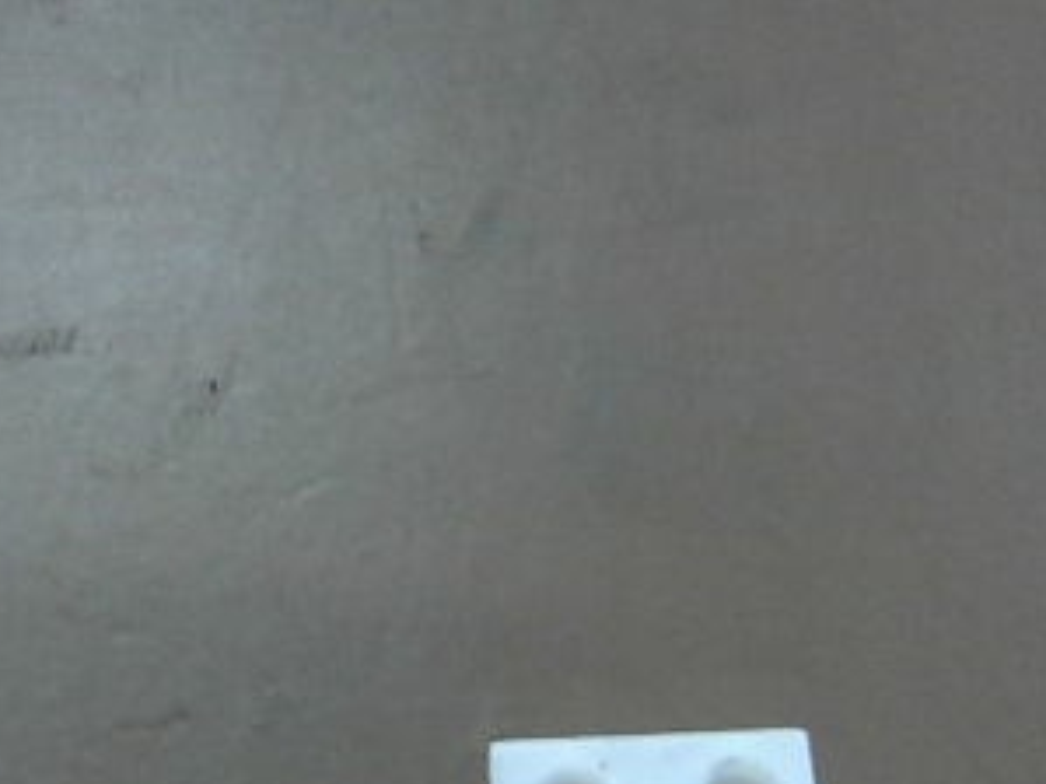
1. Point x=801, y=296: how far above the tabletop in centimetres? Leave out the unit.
0.0
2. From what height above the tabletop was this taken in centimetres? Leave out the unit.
18.0
